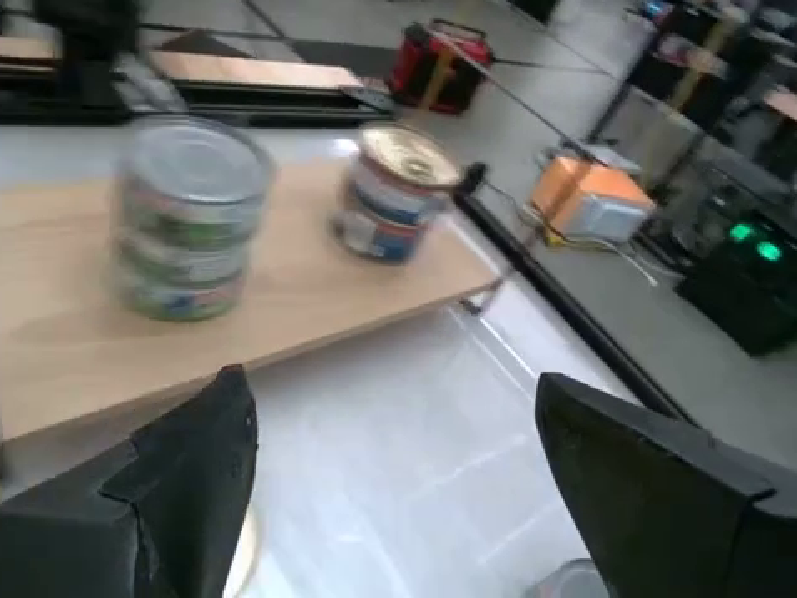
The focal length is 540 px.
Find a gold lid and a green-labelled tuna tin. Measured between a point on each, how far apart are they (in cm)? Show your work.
Gold lid: at (403, 149), depth ~ 41.7 cm
Green-labelled tuna tin: at (199, 172), depth ~ 28.3 cm
Gap in the image plane ~ 12.9 cm
Depth gap = 41.7 - 28.3 = 13.4 cm
Total distance = sqrt(gap in the image plane**2 + depth gap**2) = sqrt(12.9**2 + 13.4**2) = 18.6 cm
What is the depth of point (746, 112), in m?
2.65
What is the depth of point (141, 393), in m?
0.30
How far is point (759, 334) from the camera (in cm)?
229.4
